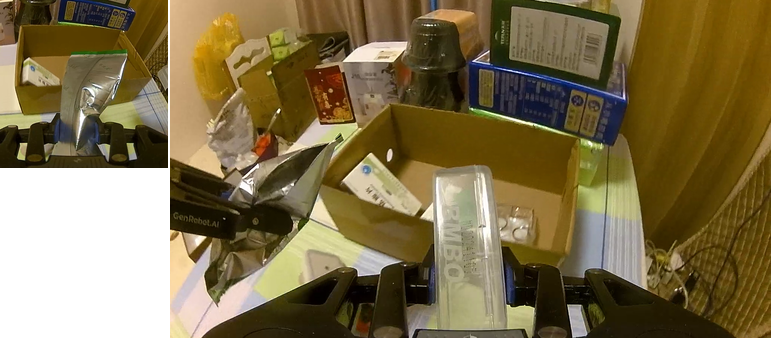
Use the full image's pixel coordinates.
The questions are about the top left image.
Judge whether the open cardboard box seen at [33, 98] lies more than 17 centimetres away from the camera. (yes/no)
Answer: Yes
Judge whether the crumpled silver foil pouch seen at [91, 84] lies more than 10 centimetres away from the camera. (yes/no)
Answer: Yes
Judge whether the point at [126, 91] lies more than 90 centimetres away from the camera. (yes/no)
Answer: No
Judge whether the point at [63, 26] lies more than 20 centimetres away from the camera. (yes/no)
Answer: Yes
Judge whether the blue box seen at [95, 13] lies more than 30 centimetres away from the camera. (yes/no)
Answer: Yes
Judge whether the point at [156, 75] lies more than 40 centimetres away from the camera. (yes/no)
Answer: Yes
